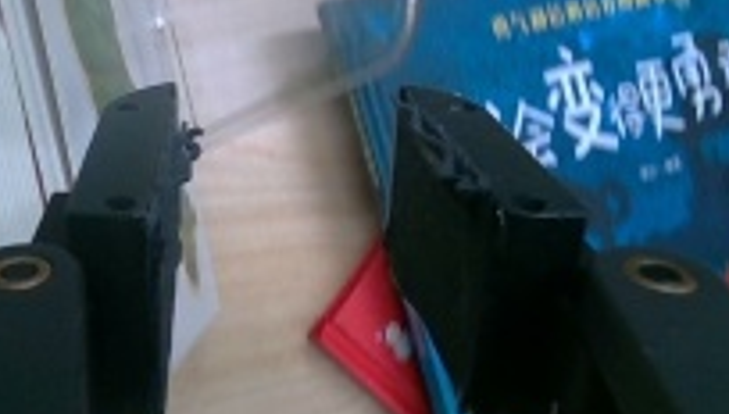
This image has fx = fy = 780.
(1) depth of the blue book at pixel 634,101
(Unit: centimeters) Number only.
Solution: 32.9
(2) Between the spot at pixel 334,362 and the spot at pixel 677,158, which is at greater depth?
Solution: spot at pixel 677,158
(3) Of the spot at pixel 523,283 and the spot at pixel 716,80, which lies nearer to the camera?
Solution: spot at pixel 523,283
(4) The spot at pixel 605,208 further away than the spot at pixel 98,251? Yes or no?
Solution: Yes.
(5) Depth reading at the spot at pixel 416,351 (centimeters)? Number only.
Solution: 28.9
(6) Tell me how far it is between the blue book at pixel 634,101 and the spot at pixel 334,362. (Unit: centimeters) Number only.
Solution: 15.8
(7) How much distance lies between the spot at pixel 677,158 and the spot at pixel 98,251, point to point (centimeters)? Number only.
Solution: 30.2
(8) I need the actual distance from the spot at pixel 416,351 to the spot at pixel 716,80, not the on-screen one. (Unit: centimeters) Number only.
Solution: 17.7
